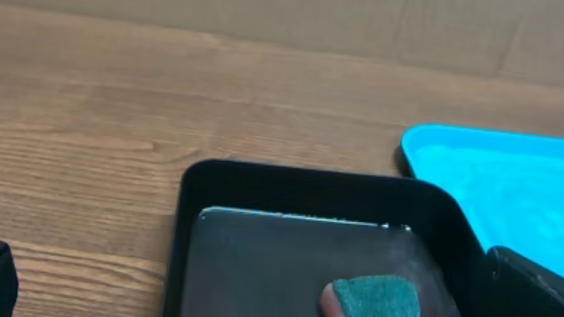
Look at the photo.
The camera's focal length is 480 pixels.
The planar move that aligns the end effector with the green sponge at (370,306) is seven centimetres right and fourteen centimetres down.
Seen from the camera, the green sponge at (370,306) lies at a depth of twenty-six centimetres.
